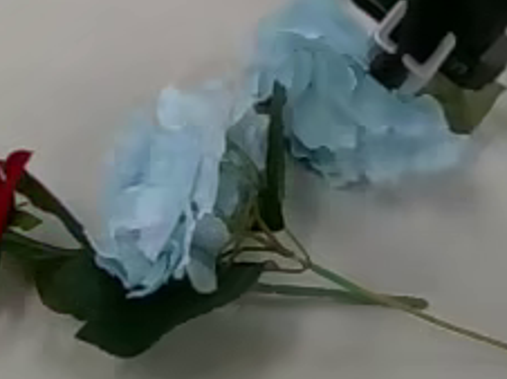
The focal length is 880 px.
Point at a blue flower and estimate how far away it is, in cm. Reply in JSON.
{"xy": [333, 104], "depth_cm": 54.2}
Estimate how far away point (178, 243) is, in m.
0.405
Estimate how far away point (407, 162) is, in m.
0.565
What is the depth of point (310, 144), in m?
0.549
